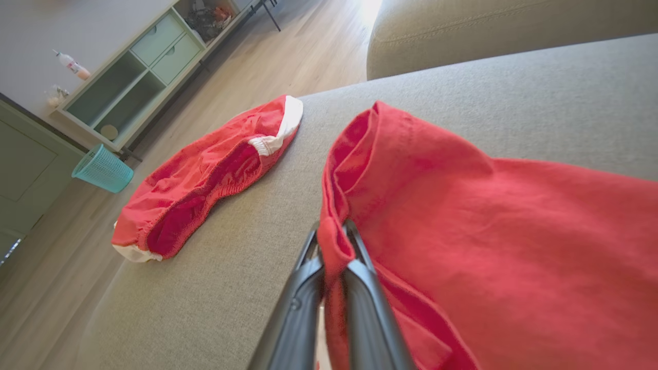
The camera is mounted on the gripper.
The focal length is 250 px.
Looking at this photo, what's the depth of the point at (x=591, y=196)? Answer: 4.7 inches
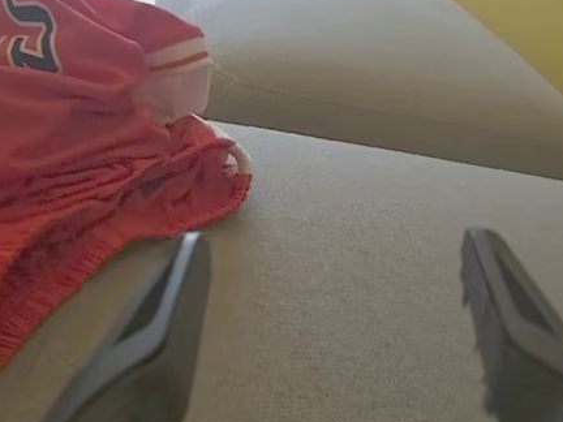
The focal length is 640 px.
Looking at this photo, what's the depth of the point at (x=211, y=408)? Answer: 10.1 inches
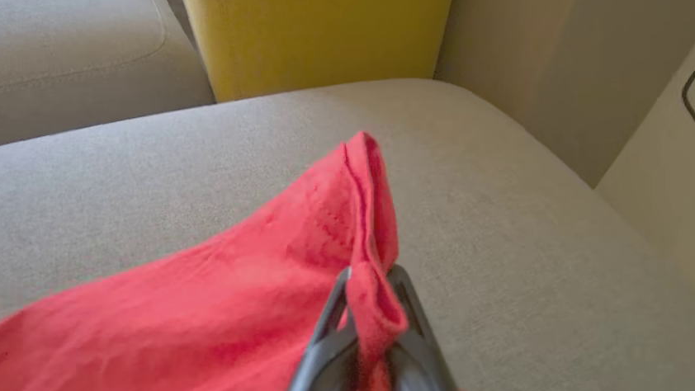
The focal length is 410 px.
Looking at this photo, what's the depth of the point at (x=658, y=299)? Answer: 9.2 inches
